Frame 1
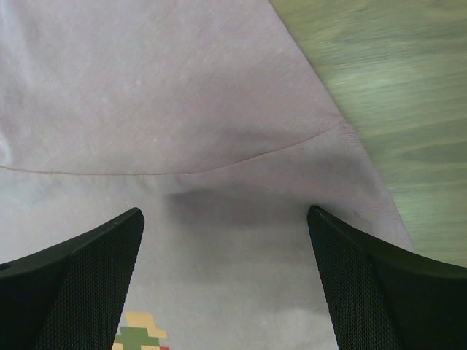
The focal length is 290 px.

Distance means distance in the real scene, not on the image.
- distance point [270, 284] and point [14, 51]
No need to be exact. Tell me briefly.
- Somewhere around 0.20 metres.
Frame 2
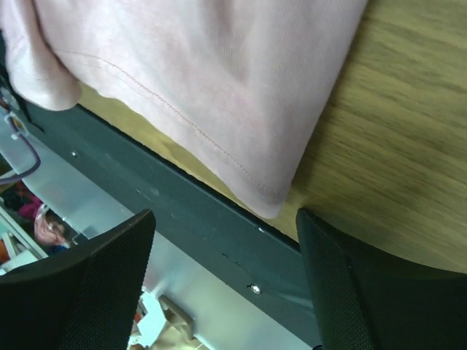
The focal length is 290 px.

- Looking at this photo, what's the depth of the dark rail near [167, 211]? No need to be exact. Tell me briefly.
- Estimated at 0.26 metres.
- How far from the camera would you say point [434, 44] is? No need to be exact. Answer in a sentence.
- It's about 0.07 metres away.
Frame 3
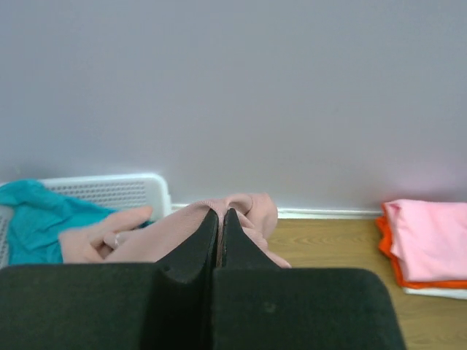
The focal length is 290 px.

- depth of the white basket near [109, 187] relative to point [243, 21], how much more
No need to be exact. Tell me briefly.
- Roughly 0.24 metres farther from the camera.
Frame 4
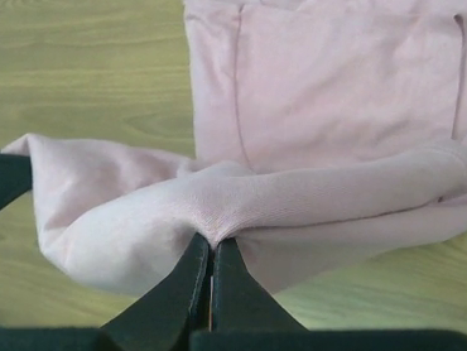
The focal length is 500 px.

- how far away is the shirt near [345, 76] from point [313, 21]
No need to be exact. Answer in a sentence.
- I get 0.06 metres.
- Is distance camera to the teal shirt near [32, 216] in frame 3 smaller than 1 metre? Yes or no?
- Yes.
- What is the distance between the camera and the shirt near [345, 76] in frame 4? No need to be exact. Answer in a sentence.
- The shirt near [345, 76] in frame 4 sits about 0.36 metres away.
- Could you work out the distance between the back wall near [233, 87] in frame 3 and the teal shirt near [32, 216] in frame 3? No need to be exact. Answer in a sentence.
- They're about 0.49 metres apart.
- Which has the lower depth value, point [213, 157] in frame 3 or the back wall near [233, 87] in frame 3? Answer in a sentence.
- The back wall near [233, 87] in frame 3 is closer.
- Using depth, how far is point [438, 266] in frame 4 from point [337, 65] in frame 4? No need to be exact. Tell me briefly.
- About 0.16 metres apart.
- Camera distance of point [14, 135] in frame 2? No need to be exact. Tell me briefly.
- About 0.42 metres.
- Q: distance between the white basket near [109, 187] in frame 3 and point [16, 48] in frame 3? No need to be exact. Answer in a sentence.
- I get 0.30 metres.
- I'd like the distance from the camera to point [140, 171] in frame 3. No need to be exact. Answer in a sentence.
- That's 0.61 metres.
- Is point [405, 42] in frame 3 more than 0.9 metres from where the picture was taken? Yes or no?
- No.
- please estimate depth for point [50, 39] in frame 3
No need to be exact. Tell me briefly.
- Approximately 0.38 metres.
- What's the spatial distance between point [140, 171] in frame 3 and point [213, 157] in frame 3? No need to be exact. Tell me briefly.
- Somewhere around 0.16 metres.
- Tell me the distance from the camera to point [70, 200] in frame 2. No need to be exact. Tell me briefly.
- 0.51 metres from the camera.
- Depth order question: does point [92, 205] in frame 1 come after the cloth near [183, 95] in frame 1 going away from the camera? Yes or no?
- Yes.
